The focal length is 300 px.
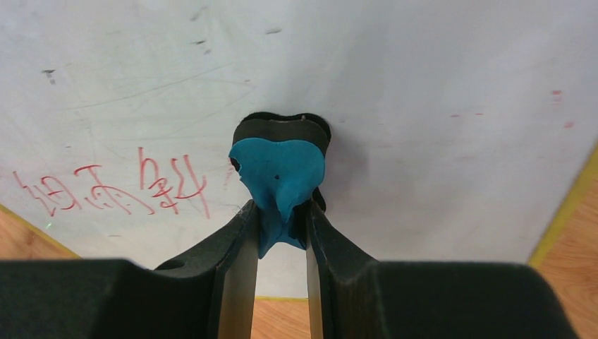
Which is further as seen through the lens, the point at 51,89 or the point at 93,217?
the point at 93,217

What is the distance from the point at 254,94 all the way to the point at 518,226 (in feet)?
0.464

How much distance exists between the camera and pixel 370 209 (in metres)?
0.155

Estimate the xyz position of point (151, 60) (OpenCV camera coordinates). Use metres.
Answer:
(-0.053, -0.040, 0.111)

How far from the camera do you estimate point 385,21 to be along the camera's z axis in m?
0.090

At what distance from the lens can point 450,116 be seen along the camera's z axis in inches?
4.33

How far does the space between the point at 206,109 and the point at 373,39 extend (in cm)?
7.0

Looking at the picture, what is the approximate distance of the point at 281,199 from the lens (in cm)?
12.6

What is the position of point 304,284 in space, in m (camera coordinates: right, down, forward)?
(0.007, 0.092, 0.238)

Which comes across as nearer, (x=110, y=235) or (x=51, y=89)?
(x=51, y=89)

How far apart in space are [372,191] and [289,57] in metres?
0.075

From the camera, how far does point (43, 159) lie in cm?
16.7

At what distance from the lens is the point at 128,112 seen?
0.132 meters

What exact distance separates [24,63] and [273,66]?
0.103 m

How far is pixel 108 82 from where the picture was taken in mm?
122

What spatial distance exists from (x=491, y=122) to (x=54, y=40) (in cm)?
16.3

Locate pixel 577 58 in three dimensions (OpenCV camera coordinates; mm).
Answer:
(84, -32, 90)

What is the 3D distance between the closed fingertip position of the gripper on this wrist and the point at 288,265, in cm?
8.0

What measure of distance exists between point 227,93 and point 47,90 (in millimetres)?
82

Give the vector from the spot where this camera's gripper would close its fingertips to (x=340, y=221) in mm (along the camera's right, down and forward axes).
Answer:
(30, 10, 16)

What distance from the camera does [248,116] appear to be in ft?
0.405

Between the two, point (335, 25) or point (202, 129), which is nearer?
point (335, 25)

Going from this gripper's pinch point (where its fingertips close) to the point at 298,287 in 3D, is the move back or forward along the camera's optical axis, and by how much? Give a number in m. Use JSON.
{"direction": "forward", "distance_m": 0.093}

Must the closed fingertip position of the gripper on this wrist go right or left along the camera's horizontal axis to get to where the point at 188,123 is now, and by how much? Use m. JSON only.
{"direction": "left", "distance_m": 0.041}

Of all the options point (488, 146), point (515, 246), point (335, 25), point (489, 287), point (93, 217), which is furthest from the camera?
point (93, 217)

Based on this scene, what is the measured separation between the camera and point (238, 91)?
116 millimetres

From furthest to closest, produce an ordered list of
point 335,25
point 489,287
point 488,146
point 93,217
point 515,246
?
point 93,217, point 515,246, point 488,146, point 335,25, point 489,287
